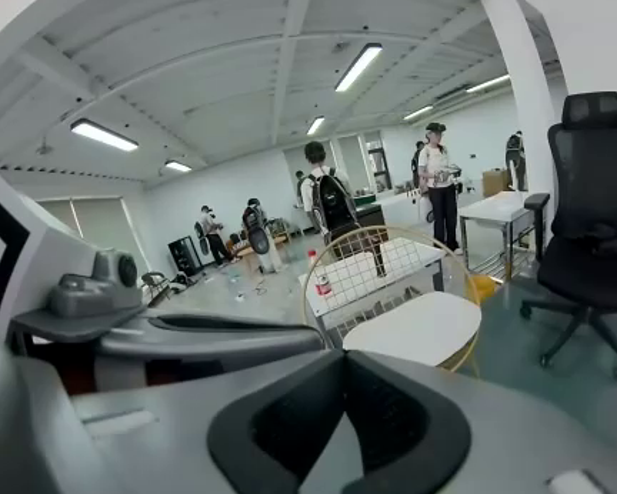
Along the optical axis, the surface at [249, 104] is offset behind the surface at [492, 339] by 2.31 metres.
The surface at [264, 173] has a depth from the camera of 4.94 metres.
From the surface at [270, 271] to the surface at [249, 104] it is 2.82 metres.
From the viewpoint of this photo, the surface at [529, 220] is 0.97 metres away.
The image puts the surface at [270, 271] at a depth of 3.87 metres.
A string stretched from the surface at [397, 52] to the surface at [280, 197] would measure 3.74 metres.
In terms of distance to the camera, between the surface at [280, 197] and the surface at [397, 52] the larger belongs to the surface at [280, 197].
The vector from the surface at [264, 173] to the surface at [492, 339] has a length of 5.08 metres.
